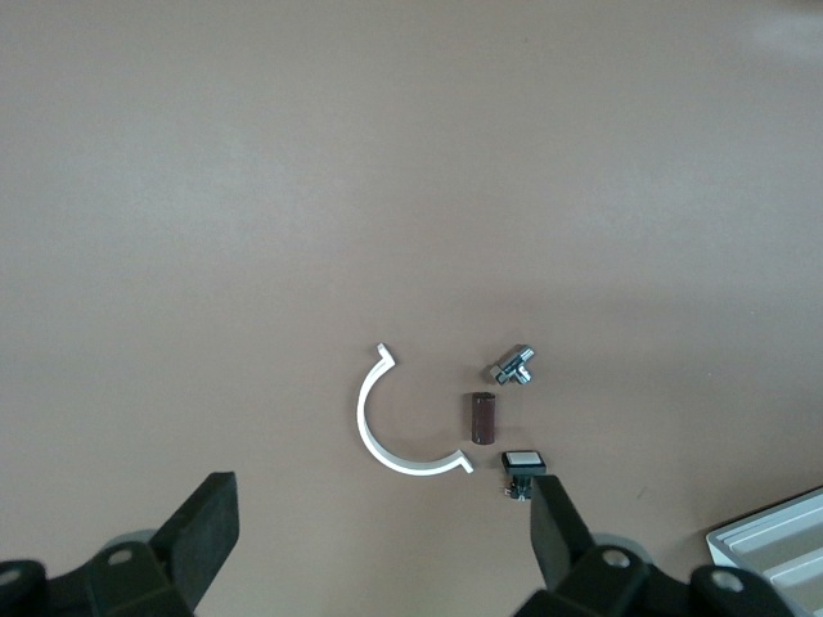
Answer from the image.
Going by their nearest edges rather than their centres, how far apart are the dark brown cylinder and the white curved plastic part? 2.1cm.
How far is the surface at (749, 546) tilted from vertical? 79°.
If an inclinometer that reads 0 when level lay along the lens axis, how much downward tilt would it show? 82°.
